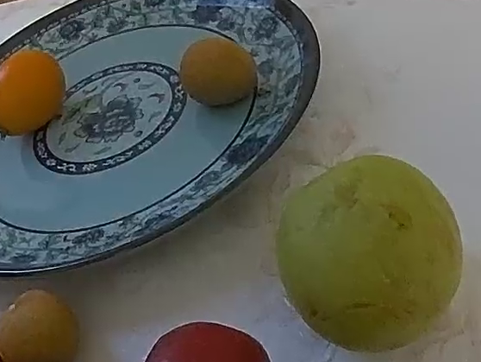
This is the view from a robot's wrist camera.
(1) Which is wider in real life, the large green fruit at pixel <371, 257> or the yellow-green fruit at pixel <218, 70>? Answer in JSON.
Solution: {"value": "large green fruit"}
(2) Compared to the large green fruit at pixel <371, 257>, is the yellowish fruit at pixel <36, 332> down or up on screen? Answer in JSON.
Solution: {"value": "down"}
(3) Relative to the photo, should the large green fruit at pixel <371, 257> be pushed down or up so it arrives at the yellow-green fruit at pixel <218, 70>? Answer in JSON.
Solution: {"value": "up"}
(4) Is the yellowish fruit at pixel <36, 332> to the left or right of the large green fruit at pixel <371, 257> in the image? Answer in JSON.
Solution: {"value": "left"}
